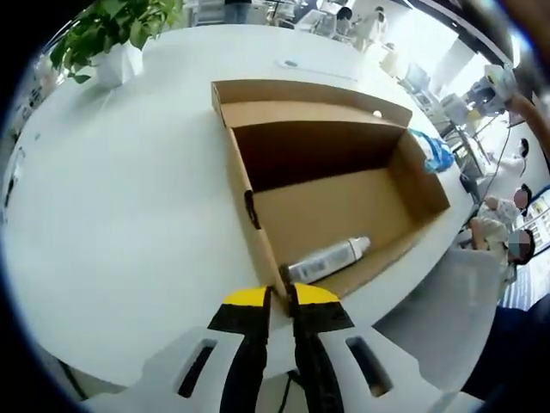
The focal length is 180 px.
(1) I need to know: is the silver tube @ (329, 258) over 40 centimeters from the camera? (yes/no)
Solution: No
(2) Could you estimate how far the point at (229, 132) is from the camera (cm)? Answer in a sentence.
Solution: The estimated depth of the point at (229, 132) from the camera is 13.9 centimeters.
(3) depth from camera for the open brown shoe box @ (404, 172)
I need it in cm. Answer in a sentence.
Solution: The open brown shoe box @ (404, 172) lies at roughly 26.9 centimeters from the camera.
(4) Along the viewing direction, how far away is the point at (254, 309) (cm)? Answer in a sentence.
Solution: Looking through the camera, the point at (254, 309) is about 7.8 centimeters away.
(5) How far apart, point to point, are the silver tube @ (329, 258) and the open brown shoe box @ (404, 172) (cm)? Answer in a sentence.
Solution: Going straight from the silver tube @ (329, 258) to the open brown shoe box @ (404, 172) covers 22.4 centimeters.
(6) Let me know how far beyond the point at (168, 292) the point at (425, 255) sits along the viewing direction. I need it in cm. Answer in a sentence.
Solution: The point at (425, 255) is more remote from the camera than the point at (168, 292) by 10.7 centimeters.
